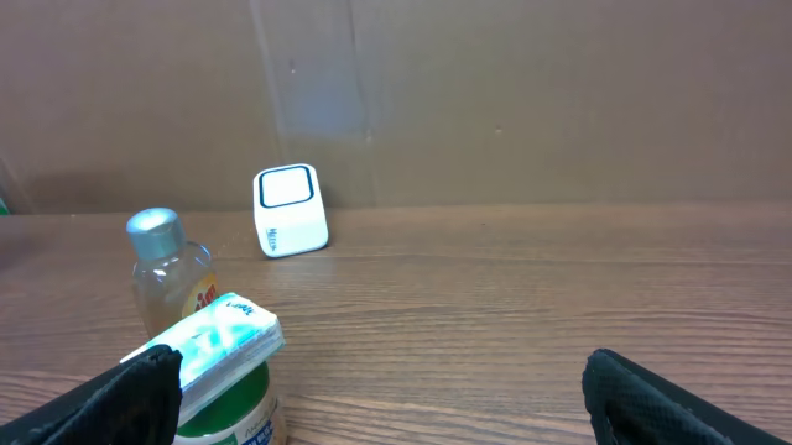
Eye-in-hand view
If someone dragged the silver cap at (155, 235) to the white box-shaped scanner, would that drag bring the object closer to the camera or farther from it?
Farther
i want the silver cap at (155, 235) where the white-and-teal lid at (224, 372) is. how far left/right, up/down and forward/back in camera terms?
Right 6.1 centimetres, down 7.4 centimetres, back 3.8 centimetres
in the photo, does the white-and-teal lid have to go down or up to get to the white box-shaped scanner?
Up
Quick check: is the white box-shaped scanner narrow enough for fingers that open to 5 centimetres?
No
